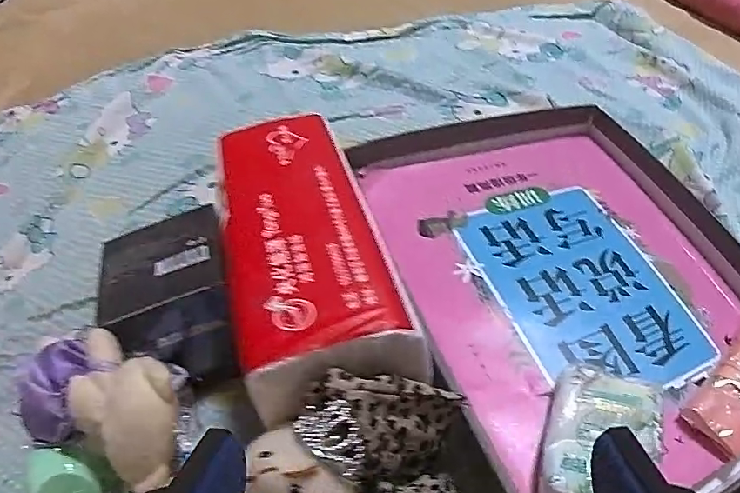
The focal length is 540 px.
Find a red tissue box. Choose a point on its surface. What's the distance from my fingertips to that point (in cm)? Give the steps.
Where the fingertips would meet: pixel (421, 431), depth ≈ 13.1 cm
Red tissue box: pixel (306, 249), depth ≈ 23.3 cm
Ahead = object depth − fingertip depth = 23.3 − 13.1 = 10.2 cm
Right of the fingertips ≈ -5.1 cm
Down from the fingertips ≈ -5.4 cm
Straight-line distance = √(ahead² + right² + down²) = √(10.2² + (-5.1)² + (-5.4)²) = 12.6 cm
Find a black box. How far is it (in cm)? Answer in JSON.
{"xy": [158, 276], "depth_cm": 25.3}
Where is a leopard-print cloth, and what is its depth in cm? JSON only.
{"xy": [402, 423], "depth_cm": 21.3}
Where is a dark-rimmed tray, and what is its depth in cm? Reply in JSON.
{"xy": [541, 257], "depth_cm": 33.9}
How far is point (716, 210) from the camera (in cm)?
36.5
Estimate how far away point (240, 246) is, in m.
0.24
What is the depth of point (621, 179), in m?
0.40
